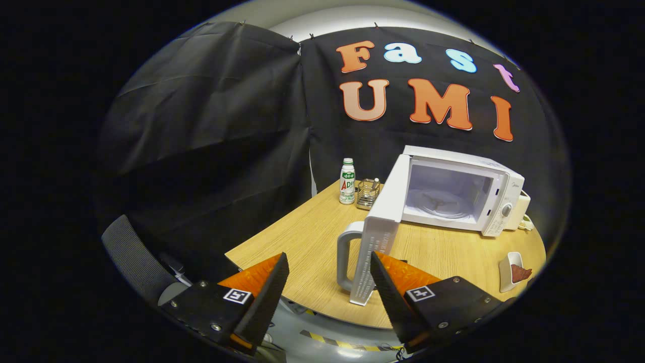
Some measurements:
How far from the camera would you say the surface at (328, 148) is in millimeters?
roughly 1094 mm

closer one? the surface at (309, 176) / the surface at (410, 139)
the surface at (410, 139)

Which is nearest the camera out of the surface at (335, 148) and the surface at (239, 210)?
the surface at (239, 210)

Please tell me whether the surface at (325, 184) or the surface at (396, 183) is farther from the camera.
the surface at (325, 184)

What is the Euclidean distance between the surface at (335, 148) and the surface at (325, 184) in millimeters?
roughly 323 mm

